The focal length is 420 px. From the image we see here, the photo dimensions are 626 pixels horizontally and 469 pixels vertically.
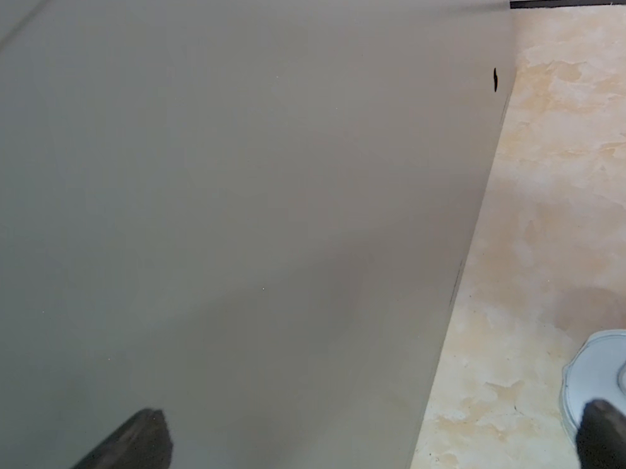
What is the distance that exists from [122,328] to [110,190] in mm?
36

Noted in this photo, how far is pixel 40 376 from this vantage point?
0.109 m

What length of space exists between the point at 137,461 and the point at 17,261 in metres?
0.046

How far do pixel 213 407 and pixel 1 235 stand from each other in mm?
85

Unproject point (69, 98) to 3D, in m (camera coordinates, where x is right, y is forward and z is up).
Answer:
(-0.051, 0.095, 0.028)

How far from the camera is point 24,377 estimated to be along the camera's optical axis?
107 millimetres

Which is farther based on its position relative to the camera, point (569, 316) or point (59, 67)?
point (569, 316)

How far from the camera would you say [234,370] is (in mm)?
160

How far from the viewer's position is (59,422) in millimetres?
115

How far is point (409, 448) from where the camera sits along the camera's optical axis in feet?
1.055

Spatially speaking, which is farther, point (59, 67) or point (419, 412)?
point (419, 412)

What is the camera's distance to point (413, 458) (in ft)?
1.088

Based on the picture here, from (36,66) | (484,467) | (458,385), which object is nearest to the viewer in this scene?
(36,66)

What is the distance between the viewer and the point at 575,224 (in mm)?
344

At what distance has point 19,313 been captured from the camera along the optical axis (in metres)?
0.103

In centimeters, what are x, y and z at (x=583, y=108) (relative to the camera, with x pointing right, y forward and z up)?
(27.3, 38.5, 11.9)

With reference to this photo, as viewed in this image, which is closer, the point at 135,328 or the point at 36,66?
the point at 36,66

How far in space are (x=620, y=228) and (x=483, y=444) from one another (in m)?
0.198

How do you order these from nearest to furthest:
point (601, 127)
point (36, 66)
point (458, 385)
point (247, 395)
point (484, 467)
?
point (36, 66)
point (247, 395)
point (484, 467)
point (458, 385)
point (601, 127)

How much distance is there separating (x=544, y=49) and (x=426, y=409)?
1.254ft

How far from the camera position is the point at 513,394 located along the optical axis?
316 mm

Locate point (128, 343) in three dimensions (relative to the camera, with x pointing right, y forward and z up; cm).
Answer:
(-4.8, 12.5, -2.6)

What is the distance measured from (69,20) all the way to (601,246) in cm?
37.7
